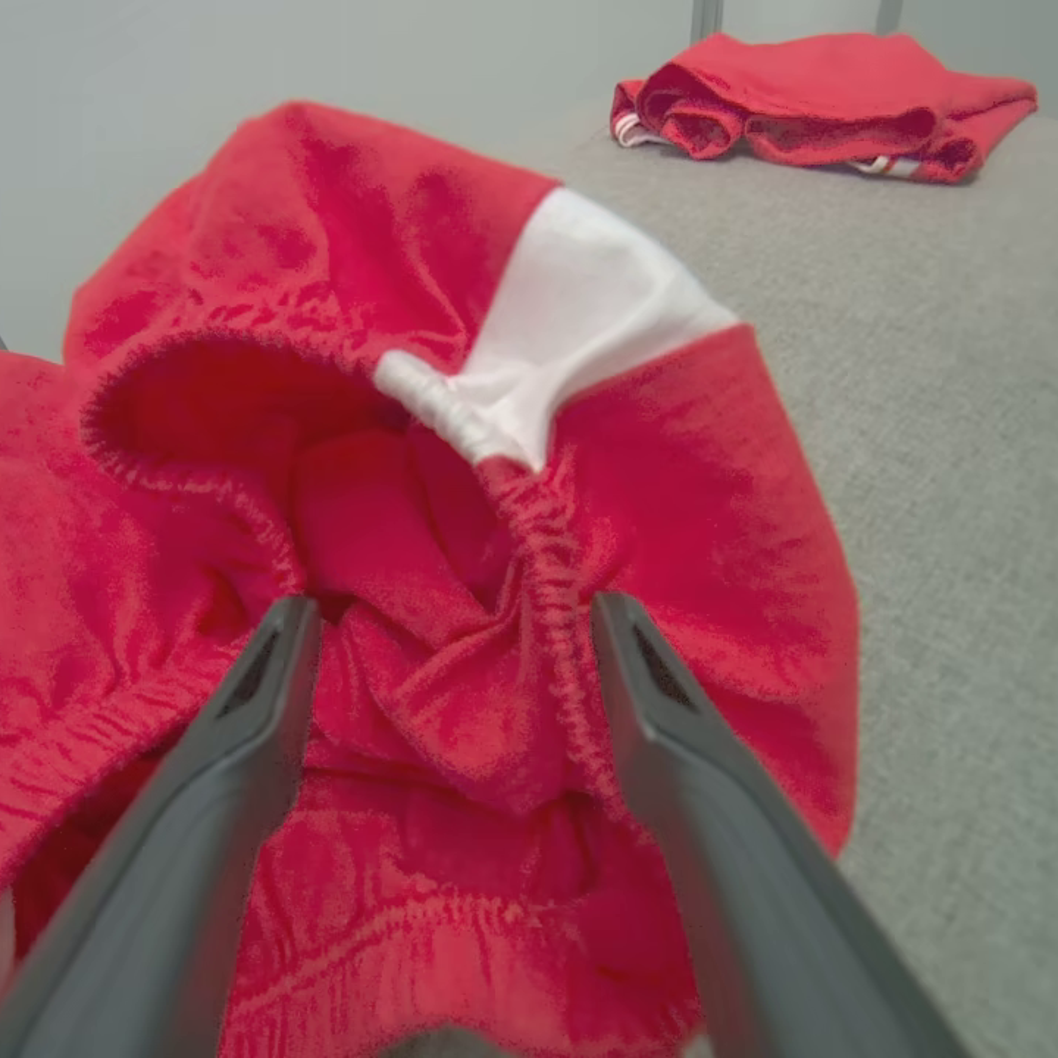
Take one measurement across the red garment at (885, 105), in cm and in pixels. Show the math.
True span ≈ 19.7 cm
Opposite edges: (643, 80), (1020, 119)
Span in the image = √((1020 - 643)² + (119 - 80)²) = 379 px
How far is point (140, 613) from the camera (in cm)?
13.0
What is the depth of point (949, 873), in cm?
12.7
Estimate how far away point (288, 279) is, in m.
0.117
